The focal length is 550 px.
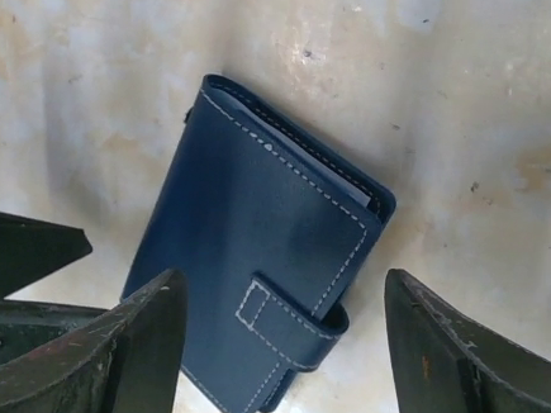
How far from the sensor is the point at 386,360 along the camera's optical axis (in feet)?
0.604

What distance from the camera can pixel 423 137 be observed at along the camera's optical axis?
0.158 meters

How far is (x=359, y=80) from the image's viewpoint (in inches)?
6.42

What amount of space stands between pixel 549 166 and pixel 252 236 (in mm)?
90

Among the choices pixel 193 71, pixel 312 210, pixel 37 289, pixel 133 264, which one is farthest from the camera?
pixel 37 289

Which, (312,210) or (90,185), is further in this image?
(90,185)

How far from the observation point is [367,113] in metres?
0.165

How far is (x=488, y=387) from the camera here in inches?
2.87

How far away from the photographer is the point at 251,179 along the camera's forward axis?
0.172 meters

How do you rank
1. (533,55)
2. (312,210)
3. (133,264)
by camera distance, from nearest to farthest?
1. (533,55)
2. (312,210)
3. (133,264)

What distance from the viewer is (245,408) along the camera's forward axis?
0.198 metres

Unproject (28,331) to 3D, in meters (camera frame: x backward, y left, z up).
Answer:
(-0.167, 0.074, -0.037)

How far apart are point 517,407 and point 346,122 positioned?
118 millimetres

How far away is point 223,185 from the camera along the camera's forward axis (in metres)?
0.179

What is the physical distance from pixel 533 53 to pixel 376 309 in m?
0.092

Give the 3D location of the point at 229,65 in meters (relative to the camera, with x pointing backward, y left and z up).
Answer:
(-0.185, 0.015, 0.048)

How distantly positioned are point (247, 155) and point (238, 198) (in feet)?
0.049

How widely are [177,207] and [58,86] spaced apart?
0.084 m

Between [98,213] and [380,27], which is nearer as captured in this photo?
[380,27]

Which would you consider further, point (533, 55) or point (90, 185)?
point (90, 185)

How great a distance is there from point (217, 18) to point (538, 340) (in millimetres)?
142

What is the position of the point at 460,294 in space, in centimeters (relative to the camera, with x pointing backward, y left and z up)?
(-16.4, -5.6, -2.7)

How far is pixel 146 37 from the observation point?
0.657ft
